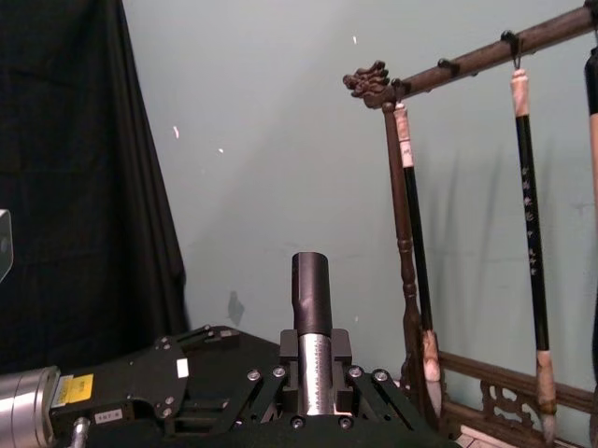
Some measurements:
Question: Camera distance of the black curtain seen at column 65, row 168?
Answer: 82.9 cm.

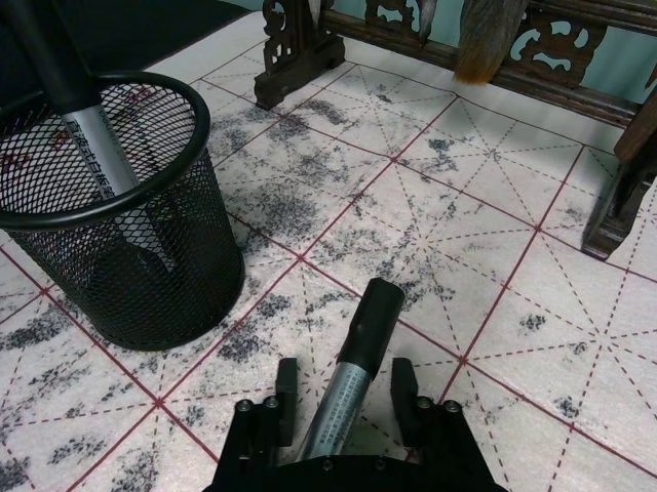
Question: Camera distance of pixel column 322, row 105?
Answer: 31.5 cm.

